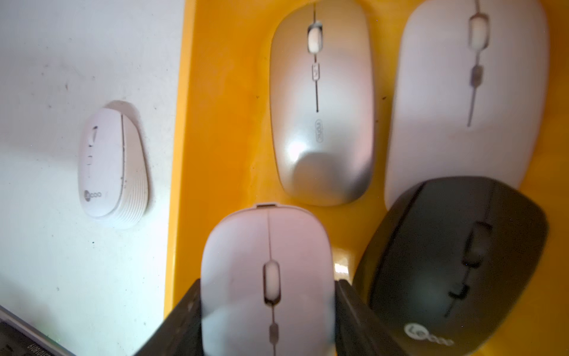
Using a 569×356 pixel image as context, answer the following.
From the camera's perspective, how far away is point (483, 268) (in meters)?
0.081

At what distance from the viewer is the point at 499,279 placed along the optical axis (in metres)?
0.081

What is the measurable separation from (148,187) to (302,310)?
6.92 inches

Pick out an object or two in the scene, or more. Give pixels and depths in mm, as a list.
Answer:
- black mouse [455,261]: 83 mm
- storage box [222,123]: 121 mm
- white mouse [268,244]: 87 mm

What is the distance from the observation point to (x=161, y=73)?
174 mm

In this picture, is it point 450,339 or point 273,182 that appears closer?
point 450,339

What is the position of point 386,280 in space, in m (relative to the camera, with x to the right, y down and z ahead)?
(0.050, 0.044, 0.092)

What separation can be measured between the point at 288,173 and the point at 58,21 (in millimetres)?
285

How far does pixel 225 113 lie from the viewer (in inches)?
4.83

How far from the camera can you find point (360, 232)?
0.447 ft

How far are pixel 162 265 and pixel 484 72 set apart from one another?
0.259 metres

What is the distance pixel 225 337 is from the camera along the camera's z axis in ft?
0.256

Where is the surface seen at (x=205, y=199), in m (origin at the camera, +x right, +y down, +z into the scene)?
(-0.042, 0.012, 0.118)

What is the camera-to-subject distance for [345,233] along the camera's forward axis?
0.139 meters

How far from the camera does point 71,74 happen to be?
0.205 meters

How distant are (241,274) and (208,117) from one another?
0.254ft

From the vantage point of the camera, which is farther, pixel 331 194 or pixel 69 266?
pixel 69 266
